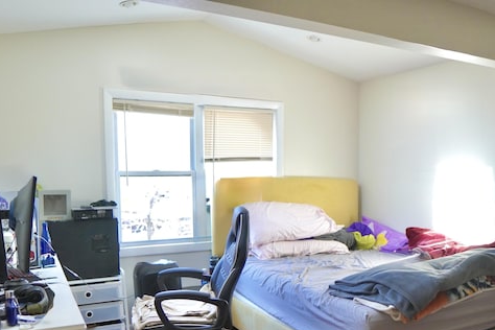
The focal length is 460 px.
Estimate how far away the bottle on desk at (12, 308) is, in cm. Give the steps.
Endpoints: (10, 290), (13, 326)
True size ≈ 13.5 cm
Apparent size = √((13 - 10)² + (326 - 290)²) = 36 px
Distance from the camera = focal length × true size / apparent size = 460 × 13.5 / 36 = 172.5 cm
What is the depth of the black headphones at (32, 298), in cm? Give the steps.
Endpoints: (4, 290), (54, 294)
True size ≈ 21.6 cm
Apparent size = √((54 - 4)² + (294 - 290)²) = 50 px
Distance from the camera = focal length × true size / apparent size = 460 × 21.6 / 50 = 198.7 cm
